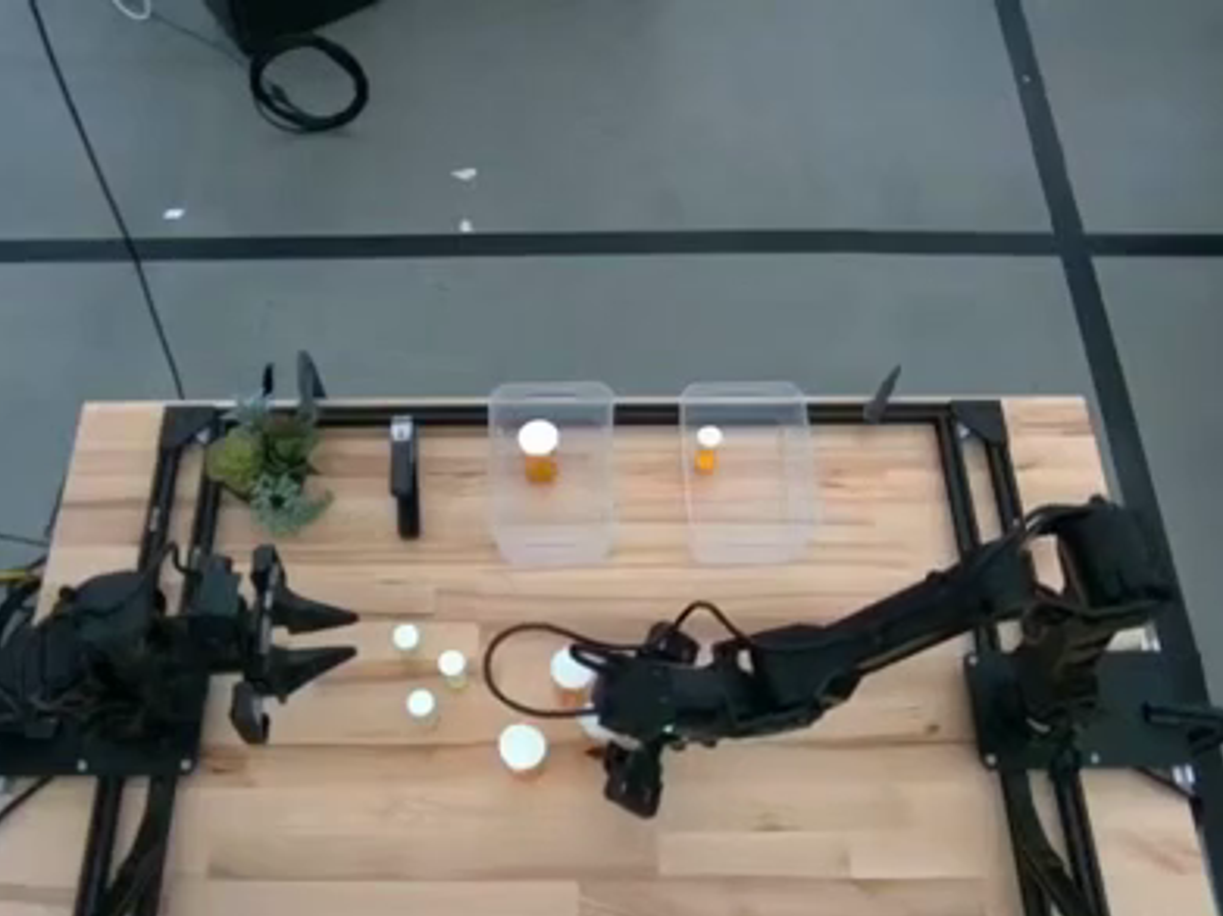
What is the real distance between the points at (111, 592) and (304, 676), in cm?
17.5
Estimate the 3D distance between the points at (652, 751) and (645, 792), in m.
0.04
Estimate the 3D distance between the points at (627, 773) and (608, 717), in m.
0.06
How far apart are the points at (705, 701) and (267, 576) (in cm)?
42.0
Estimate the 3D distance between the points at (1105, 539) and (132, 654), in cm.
75.4
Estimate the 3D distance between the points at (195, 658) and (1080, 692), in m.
0.78
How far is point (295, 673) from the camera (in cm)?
88.0
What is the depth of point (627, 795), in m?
0.88
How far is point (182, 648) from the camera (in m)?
0.85
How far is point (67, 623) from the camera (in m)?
0.80
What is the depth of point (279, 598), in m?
0.89
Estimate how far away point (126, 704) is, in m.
0.91
